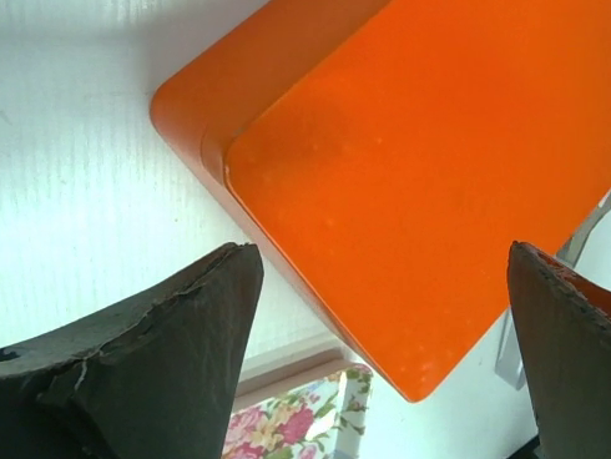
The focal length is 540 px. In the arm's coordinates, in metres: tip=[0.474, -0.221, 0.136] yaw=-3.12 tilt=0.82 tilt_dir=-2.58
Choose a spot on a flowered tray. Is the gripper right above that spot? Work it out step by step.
Flowered tray: pixel (294, 433)
Going straight down, the gripper lands at: (281, 184)
Offset right in the picture: about 0.025 m
Offset up in the picture: about -0.212 m
Picture right, in the arm's axes = (cos(yaw), sin(yaw)) = (cos(-3.12), sin(-3.12)) = (-1.000, -0.022)
Picture up, in the arm's axes = (-sin(yaw), cos(yaw)) = (0.022, -1.000)
Move = offset right * picture right + offset up * picture up = 0.025 * (-1.000, -0.022) + (-0.212) * (0.022, -1.000) = (-0.030, 0.211) m
New position = tip + move = (0.474, -0.221) + (-0.030, 0.211) = (0.444, -0.010) m
Distance to move = sqrt((-0.030)^2 + 0.211^2) = 0.213 m
Lined up (within 0.02 m)? 0.213 >= 0.02, so no
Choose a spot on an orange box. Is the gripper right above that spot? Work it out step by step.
Orange box: pixel (415, 115)
Going straight down, the gripper lands at: (281, 184)
Offset right in the picture: about 0.059 m
Offset up in the picture: about 0.010 m
Picture right, in the arm's axes = (cos(yaw), sin(yaw)) = (cos(-3.12), sin(-3.12)) = (-1.000, -0.022)
Picture up, in the arm's axes = (-sin(yaw), cos(yaw)) = (0.022, -1.000)
Move = offset right * picture right + offset up * picture up = 0.059 * (-1.000, -0.022) + 0.010 * (0.022, -1.000) = (-0.059, -0.011) m
New position = tip + move = (0.474, -0.221) + (-0.059, -0.011) = (0.415, -0.232) m
Distance to move = sqrt((-0.059)^2 + (-0.011)^2) = 0.060 m
Lined up (within 0.02 m)? 0.060 >= 0.02, so no
